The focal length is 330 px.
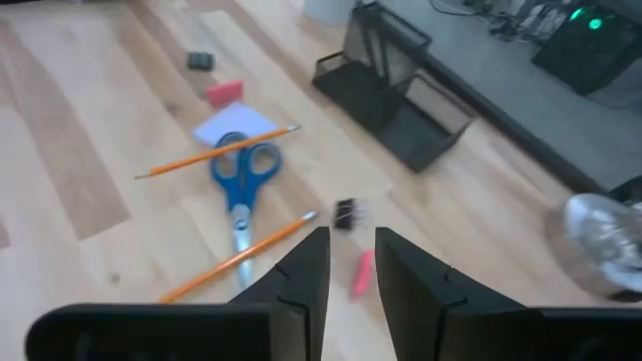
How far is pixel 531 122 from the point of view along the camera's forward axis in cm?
199.2

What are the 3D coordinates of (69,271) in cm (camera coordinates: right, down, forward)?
(-21.6, 7.7, 27.6)

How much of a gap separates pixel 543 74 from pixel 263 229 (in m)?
2.762

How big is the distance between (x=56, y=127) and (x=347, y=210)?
0.332m

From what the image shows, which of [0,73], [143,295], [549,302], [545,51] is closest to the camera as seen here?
[143,295]

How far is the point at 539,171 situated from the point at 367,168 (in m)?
0.266

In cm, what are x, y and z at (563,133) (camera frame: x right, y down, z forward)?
(148.9, -29.7, 199.1)

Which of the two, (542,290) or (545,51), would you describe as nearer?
(542,290)

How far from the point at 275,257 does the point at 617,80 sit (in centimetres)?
322.7

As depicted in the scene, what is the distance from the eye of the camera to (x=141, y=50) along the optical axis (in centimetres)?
45.0

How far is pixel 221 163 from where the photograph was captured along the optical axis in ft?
1.207

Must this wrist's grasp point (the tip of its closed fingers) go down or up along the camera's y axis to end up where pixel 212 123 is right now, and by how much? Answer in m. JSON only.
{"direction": "up", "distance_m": 0.089}

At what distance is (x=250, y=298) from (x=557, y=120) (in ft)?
8.356

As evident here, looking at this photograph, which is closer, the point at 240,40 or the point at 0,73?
the point at 0,73

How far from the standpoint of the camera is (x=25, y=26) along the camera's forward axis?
43.2cm

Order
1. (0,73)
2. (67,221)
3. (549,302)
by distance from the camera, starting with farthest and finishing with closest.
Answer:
(0,73) → (549,302) → (67,221)

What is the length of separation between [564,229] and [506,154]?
0.134 meters

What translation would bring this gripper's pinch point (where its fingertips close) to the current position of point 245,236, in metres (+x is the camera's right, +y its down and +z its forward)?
(-0.086, 0.035, 0.211)

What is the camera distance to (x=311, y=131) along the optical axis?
42.5 centimetres

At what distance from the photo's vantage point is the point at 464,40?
2421mm

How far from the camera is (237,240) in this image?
12.45 inches

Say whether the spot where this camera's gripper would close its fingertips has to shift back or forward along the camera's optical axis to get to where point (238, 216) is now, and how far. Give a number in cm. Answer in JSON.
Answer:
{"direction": "forward", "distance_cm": 21.7}

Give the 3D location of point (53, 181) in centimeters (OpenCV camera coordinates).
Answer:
(-26.6, -0.1, 31.8)

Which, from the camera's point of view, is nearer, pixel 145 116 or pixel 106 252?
pixel 106 252

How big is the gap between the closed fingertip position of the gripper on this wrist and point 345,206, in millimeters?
249

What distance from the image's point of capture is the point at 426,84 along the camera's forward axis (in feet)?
1.514

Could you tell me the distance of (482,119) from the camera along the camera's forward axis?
51.2 centimetres
